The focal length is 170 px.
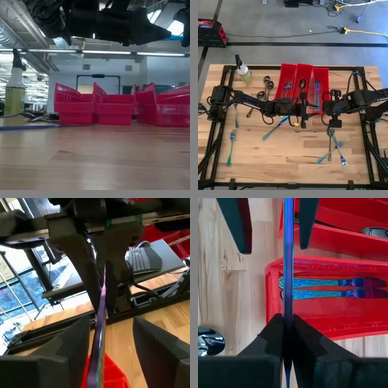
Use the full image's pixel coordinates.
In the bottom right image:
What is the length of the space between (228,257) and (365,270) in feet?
0.713

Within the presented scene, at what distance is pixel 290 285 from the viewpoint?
0.091 meters

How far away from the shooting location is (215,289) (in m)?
0.257

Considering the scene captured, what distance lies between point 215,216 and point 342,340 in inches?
12.06

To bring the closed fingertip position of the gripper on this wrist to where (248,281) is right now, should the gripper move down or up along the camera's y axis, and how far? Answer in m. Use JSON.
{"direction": "up", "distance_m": 0.038}

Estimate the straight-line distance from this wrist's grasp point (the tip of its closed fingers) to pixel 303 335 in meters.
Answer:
0.034

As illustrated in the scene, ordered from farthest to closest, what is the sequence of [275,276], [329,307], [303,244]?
[329,307], [275,276], [303,244]

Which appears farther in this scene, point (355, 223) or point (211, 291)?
point (355, 223)

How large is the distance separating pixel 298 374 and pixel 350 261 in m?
0.184

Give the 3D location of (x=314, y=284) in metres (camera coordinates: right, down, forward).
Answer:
(0.036, -0.015, 0.303)

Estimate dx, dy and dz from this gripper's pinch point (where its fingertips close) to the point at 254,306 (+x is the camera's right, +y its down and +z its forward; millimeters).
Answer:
(-61, 5, 170)

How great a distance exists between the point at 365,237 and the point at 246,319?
0.678ft

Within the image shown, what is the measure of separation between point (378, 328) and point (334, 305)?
0.297 ft

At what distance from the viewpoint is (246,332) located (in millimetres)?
274

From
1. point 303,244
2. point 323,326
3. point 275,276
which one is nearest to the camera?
point 303,244

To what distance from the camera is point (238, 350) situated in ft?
0.881

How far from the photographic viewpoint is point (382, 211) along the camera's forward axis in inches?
13.02

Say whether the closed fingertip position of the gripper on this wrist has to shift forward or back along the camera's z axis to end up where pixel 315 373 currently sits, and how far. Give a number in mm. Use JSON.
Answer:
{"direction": "back", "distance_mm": 48}

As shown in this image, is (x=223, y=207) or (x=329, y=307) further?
(x=329, y=307)

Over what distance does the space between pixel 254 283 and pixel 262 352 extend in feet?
0.753

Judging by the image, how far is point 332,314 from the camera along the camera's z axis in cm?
32.3

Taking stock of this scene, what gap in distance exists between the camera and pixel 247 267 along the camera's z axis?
27.6 centimetres

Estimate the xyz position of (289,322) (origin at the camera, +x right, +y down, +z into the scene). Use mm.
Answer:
(-2, 16, 92)

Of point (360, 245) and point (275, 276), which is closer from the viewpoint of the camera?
point (275, 276)

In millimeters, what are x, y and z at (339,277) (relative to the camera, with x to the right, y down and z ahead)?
(81, -28, 318)

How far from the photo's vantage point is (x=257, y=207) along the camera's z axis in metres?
0.282

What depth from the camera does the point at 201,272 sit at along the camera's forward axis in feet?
0.820
